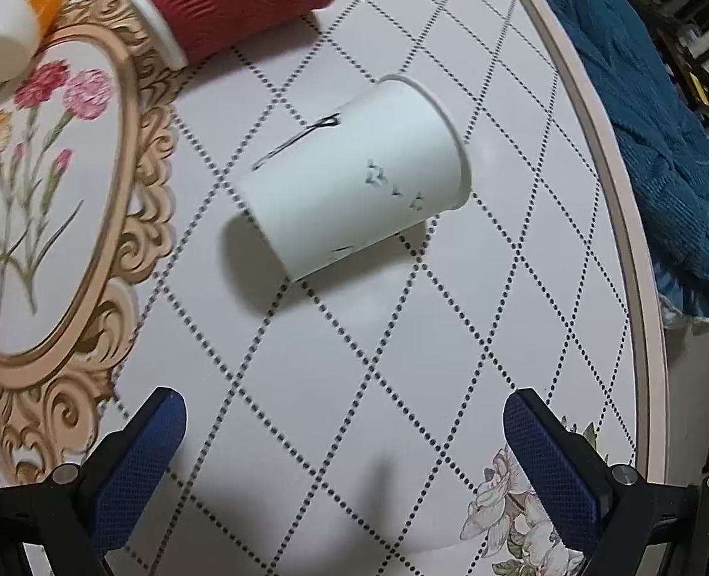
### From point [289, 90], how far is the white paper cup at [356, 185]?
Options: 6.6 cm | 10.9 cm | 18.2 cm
10.9 cm

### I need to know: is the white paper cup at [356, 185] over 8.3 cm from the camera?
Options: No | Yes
Yes

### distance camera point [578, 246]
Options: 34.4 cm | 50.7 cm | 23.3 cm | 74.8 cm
23.3 cm

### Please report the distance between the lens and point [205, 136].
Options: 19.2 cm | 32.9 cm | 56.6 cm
19.2 cm

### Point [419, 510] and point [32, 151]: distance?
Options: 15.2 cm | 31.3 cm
31.3 cm

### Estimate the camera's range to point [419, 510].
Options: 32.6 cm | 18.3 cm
18.3 cm

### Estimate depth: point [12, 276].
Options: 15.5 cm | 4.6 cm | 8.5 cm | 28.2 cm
15.5 cm

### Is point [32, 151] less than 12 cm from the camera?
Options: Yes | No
No

